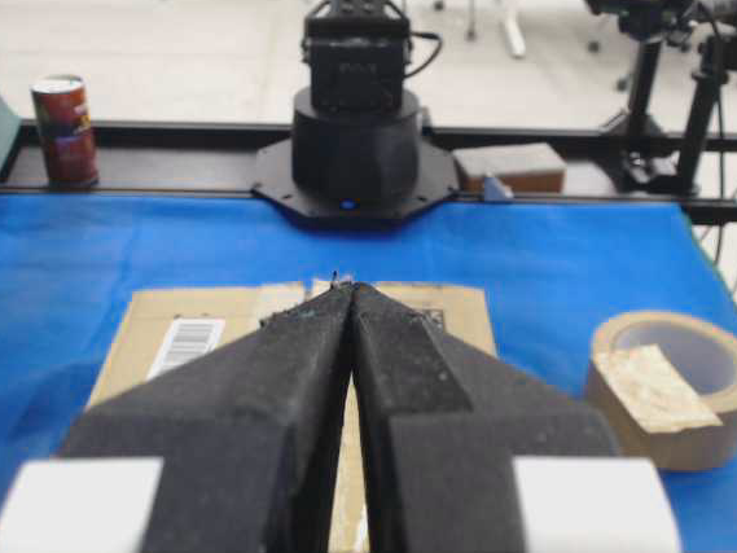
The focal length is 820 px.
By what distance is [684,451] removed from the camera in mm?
505

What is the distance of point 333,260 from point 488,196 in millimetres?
187

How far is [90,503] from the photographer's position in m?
0.065

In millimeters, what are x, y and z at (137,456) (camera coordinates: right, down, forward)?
(-19, 15, 69)

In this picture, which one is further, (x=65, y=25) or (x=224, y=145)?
(x=65, y=25)

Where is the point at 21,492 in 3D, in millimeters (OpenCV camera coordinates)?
(-28, 18, 66)

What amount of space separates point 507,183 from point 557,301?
20.0cm

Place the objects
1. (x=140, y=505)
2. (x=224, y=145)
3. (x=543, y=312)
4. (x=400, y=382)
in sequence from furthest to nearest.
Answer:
(x=224, y=145) > (x=543, y=312) > (x=400, y=382) > (x=140, y=505)

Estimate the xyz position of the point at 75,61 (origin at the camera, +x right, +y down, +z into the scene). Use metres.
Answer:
(-1.154, -0.849, 3.214)

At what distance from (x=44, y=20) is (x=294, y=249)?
348.4 cm

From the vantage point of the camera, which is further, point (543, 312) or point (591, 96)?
point (591, 96)

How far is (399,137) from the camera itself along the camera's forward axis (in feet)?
2.539

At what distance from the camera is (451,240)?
2.477ft

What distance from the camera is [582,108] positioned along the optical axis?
306.1 centimetres

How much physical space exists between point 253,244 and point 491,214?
232mm

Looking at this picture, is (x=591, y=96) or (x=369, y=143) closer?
(x=369, y=143)

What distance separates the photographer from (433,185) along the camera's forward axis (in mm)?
819

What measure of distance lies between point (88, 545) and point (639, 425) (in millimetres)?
464

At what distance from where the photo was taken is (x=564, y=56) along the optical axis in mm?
3604

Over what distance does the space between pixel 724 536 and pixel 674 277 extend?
0.950ft

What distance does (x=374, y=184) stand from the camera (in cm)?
78.4

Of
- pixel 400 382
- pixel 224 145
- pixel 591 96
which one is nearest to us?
pixel 400 382

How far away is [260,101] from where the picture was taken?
2932mm
